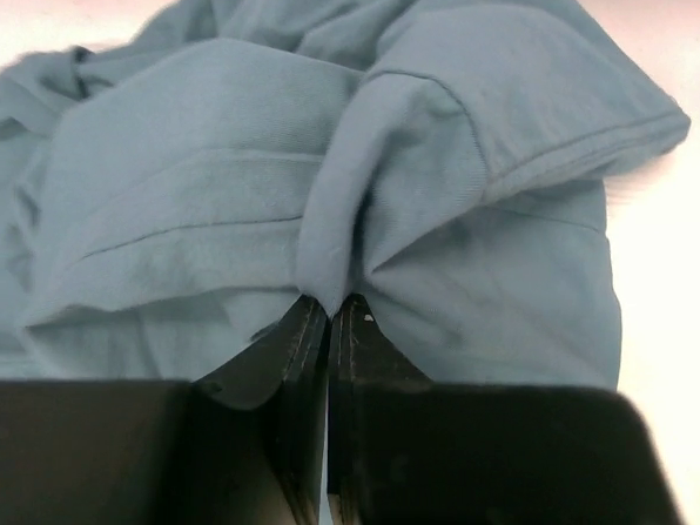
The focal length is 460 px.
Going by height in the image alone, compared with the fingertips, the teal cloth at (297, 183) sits higher.
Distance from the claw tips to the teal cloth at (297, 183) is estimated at 4 cm.
